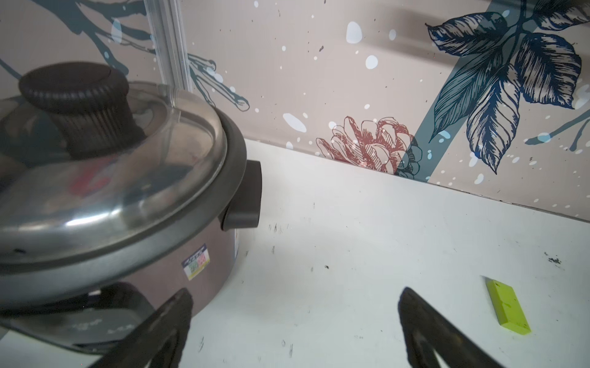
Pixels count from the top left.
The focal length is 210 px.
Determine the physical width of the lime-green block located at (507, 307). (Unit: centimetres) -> 4.0 cm
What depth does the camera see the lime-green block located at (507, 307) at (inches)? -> 11.7 in
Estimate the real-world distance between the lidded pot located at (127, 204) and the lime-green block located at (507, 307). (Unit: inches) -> 18.4 in
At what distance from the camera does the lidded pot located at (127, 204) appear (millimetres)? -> 112 mm
